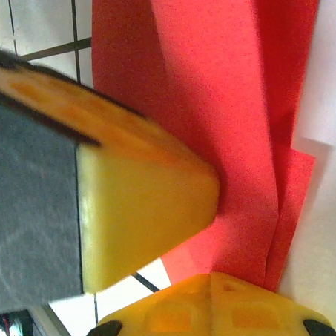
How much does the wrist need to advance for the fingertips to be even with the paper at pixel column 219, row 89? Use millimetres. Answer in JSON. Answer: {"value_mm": 12}
